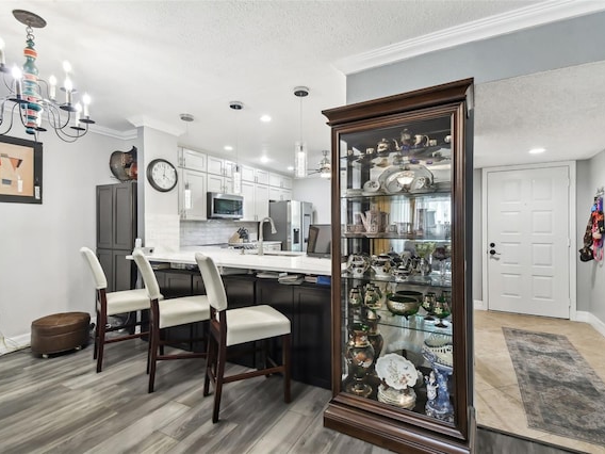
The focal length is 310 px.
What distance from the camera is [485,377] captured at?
2390mm

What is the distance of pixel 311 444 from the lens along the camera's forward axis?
1.74m

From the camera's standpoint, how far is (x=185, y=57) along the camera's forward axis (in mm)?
2265

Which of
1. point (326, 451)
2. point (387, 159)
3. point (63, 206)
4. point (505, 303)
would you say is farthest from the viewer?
point (63, 206)

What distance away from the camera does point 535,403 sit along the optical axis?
2.05m

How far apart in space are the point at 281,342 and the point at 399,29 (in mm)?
2415

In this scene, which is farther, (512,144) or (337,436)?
(512,144)

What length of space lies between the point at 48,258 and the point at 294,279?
115 inches

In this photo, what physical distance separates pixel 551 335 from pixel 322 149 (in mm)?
3627

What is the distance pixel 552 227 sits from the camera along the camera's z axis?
239cm

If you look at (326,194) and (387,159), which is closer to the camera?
(387,159)

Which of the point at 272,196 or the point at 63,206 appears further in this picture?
the point at 272,196

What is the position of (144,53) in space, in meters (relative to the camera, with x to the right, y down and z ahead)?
(-1.12, -1.23, 2.23)

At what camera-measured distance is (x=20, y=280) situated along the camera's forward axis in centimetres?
328

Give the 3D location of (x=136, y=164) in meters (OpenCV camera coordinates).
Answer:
(-2.01, -0.76, 3.82)

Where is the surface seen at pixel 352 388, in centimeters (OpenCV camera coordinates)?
(33, 105, 199)

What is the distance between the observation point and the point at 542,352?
8.66 feet

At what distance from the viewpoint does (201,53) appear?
222 cm

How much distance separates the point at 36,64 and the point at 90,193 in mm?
1748

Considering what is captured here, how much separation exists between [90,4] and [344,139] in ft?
5.30

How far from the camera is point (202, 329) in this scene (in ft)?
9.95

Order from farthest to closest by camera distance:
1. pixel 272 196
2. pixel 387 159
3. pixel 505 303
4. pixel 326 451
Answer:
pixel 272 196 → pixel 505 303 → pixel 387 159 → pixel 326 451

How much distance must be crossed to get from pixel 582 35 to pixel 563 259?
160 centimetres
